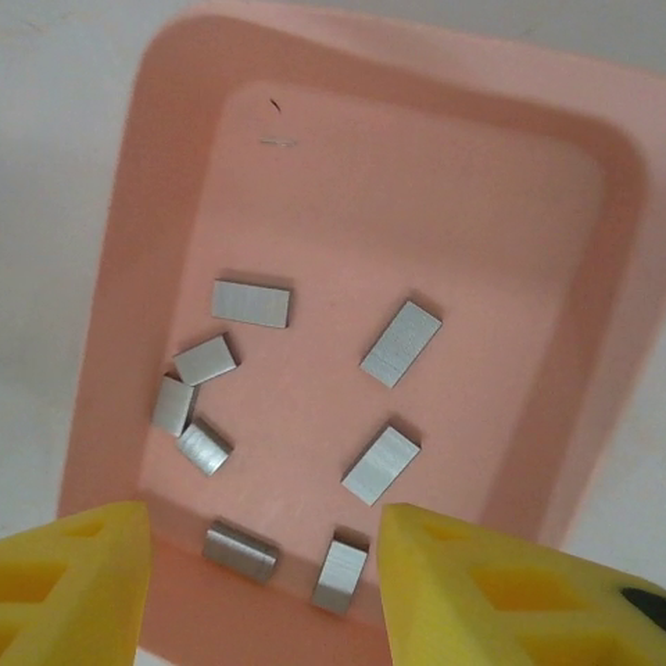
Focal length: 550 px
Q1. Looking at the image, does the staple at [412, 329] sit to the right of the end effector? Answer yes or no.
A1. yes

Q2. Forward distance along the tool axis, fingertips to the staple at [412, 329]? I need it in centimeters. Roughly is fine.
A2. 8

